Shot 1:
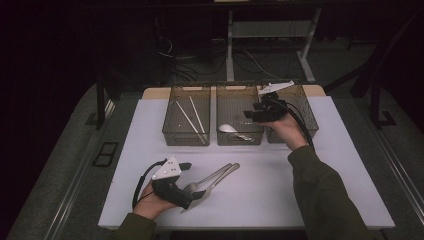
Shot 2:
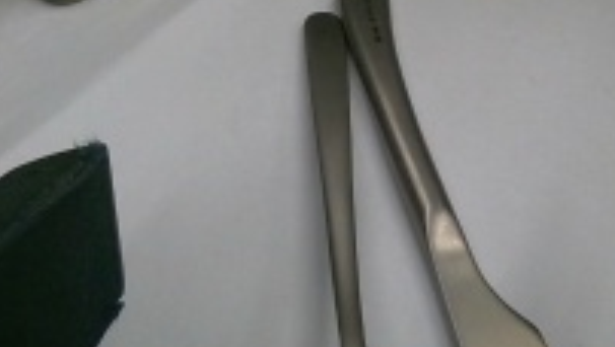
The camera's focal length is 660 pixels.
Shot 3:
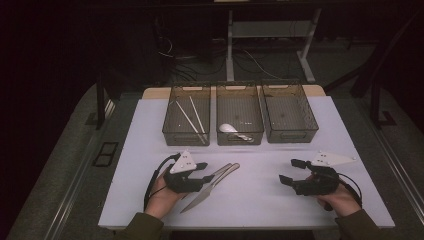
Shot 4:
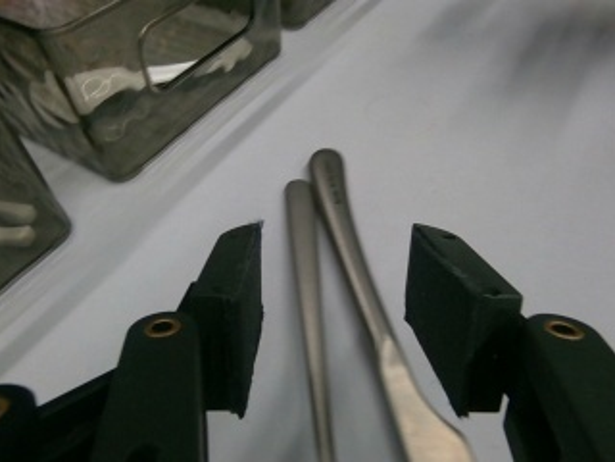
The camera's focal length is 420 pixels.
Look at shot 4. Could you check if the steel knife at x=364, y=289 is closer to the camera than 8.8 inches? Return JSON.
{"value": true}

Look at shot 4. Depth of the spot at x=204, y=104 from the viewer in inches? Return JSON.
{"value_in": 9.2}

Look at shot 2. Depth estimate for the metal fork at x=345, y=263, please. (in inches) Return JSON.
{"value_in": 6.5}

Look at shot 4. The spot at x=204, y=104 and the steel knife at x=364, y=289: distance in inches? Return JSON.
{"value_in": 5.5}

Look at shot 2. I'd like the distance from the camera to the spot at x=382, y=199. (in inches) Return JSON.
{"value_in": 7.2}

